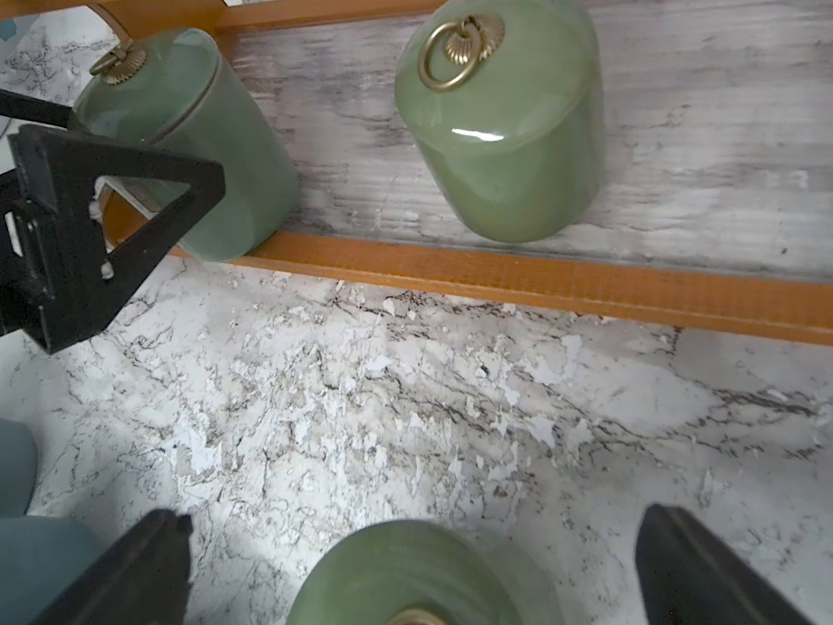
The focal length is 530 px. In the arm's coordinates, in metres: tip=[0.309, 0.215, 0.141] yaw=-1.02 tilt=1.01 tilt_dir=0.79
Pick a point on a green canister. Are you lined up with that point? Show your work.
Green canister: pixel (409, 623)
Going straight down, the gripper lands at: (521, 552)
Offset right in the image ≈ -0.010 m
Offset up in the image ≈ -0.014 m
Image right, in the arm's axes = (cos(yaw), sin(yaw)) = (cos(-1.02), sin(-1.02)) = (0.523, -0.852)
Image up, in the arm's axes = (-sin(yaw), cos(yaw)) = (0.852, 0.523)
Move = offset right · image right + offset up · image up = -0.010 · (0.523, -0.852) + (-0.014) · (0.852, 0.523) = (-0.017, 0.001) m
Target = tip + move = (0.309, 0.215) + (-0.017, 0.001) = (0.292, 0.216) m
Distance to move = √((-0.017)² + 0.001²) = 0.017 m
Lined up (within 0.02 m)? 0.017 < 0.02, so yes
